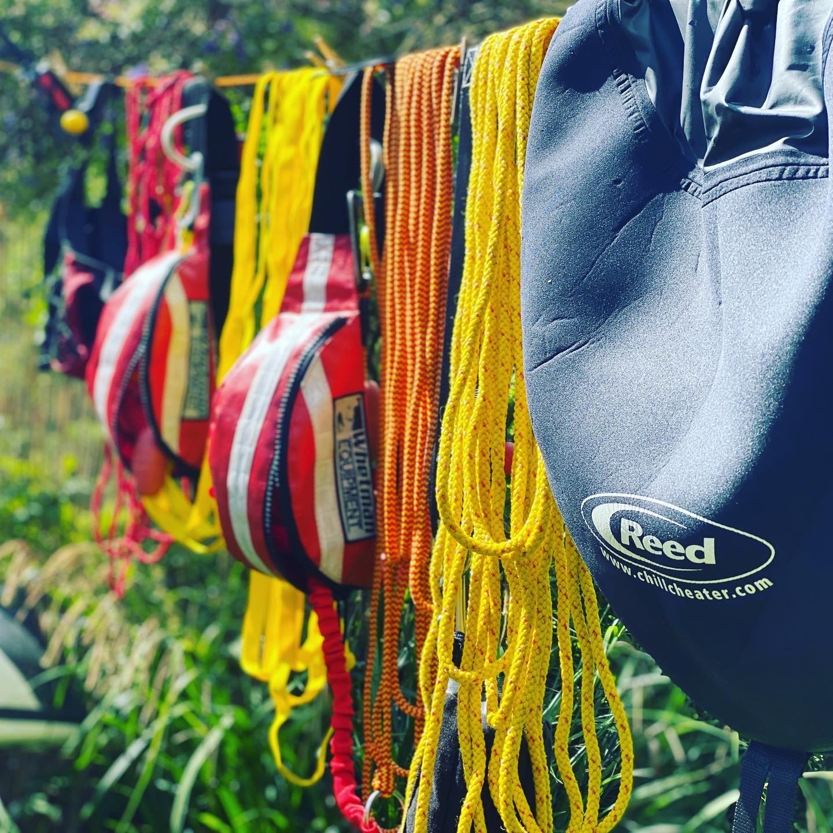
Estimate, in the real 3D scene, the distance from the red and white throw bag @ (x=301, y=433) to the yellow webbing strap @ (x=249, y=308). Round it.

about 1 ft

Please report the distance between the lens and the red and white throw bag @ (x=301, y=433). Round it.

about 4 ft

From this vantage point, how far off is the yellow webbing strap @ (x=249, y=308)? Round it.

about 5 ft

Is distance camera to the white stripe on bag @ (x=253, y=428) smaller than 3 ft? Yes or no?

no

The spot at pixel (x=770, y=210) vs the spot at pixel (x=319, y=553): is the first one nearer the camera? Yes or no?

yes

